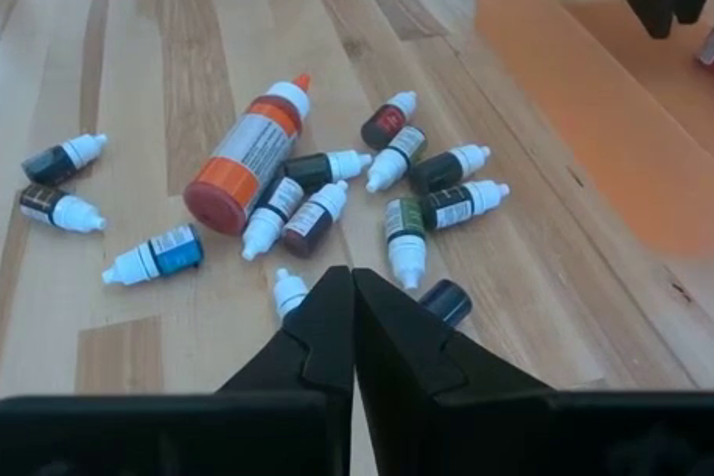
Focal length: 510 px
In a top-to-bottom list of what's in the photo, would the dark vial @ <447, 302> be placed ahead of the larger red-orange bottle @ <240, 170>?
=> No.
To slide the small food coloring vial @ <49, 204> toward the larger red-orange bottle @ <240, 170>, which way should I push it, right or left, from the camera's view?
=> Right.
Suppose the picture is mirrored top-to-bottom. Is the dark vial @ <447, 302> then to the right or left of the small food coloring vial @ <49, 204>?
=> Right.
Asked to hand over the left-hand one of the two as seen in the picture, which would you give, the larger red-orange bottle @ <240, 170> or the dark vial @ <447, 302>?
=> The larger red-orange bottle.
